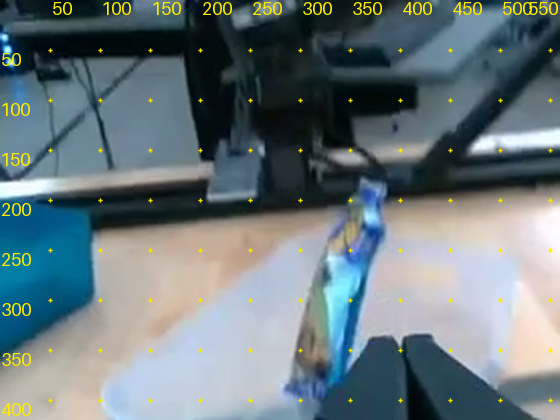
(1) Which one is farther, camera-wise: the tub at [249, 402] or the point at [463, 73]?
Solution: The point at [463, 73].
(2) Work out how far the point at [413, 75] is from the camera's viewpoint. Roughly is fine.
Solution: 0.96 metres.
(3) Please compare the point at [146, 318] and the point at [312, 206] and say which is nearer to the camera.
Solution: The point at [146, 318].
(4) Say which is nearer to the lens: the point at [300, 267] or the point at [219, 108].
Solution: The point at [300, 267].
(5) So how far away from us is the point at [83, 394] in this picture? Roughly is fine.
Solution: 0.42 metres.
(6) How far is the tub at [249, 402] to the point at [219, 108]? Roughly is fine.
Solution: 0.66 metres.
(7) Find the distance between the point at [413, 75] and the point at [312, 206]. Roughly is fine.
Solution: 0.39 metres.
